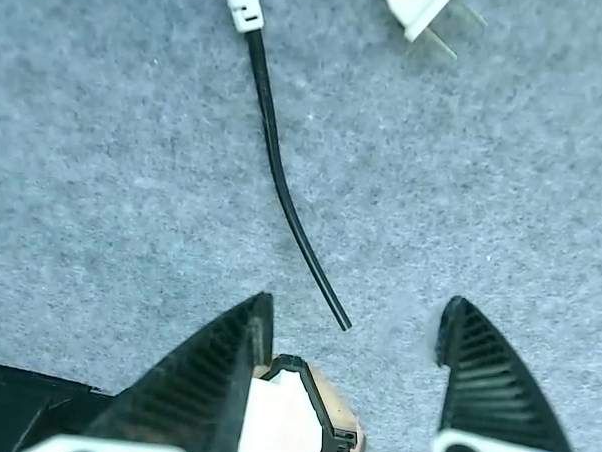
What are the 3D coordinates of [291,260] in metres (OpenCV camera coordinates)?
(-0.004, 0.016, 0.203)

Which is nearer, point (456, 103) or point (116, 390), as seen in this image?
point (456, 103)

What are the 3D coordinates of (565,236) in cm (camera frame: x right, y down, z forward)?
(11.2, 0.4, 19.0)

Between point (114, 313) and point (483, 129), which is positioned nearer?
point (483, 129)

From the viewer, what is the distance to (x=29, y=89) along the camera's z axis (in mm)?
172

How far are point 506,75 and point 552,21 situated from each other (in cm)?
2.1

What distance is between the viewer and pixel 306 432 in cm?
25.8

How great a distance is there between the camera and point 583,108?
164mm

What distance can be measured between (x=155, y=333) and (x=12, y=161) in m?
0.101

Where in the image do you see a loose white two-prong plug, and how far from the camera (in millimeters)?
(422, 5), 140 millimeters

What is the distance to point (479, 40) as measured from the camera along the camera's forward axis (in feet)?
0.508

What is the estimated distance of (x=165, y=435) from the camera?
0.079 m

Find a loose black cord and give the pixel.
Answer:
(286, 207)

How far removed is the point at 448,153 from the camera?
0.175 meters

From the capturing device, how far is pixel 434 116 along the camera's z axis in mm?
168

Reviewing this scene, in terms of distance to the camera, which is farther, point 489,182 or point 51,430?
point 51,430

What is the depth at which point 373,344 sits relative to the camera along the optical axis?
0.226 metres

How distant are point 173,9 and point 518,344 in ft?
0.691

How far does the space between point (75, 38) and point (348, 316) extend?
0.161 m
